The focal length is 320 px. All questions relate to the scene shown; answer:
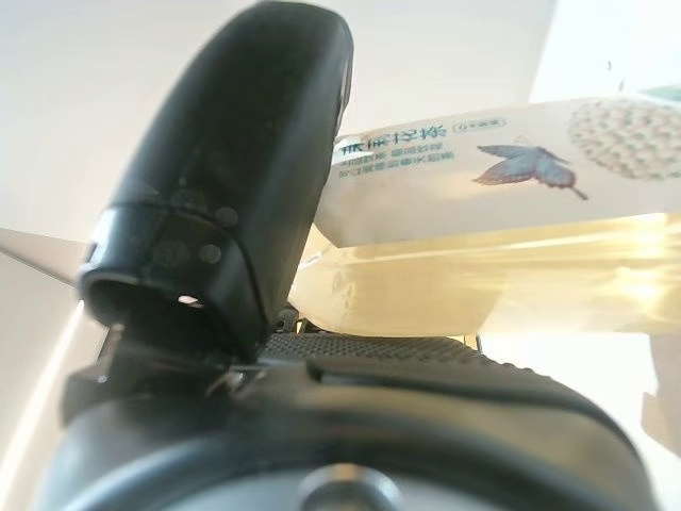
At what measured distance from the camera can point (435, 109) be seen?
0.852 feet

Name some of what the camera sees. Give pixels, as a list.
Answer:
- bottle (511, 233)
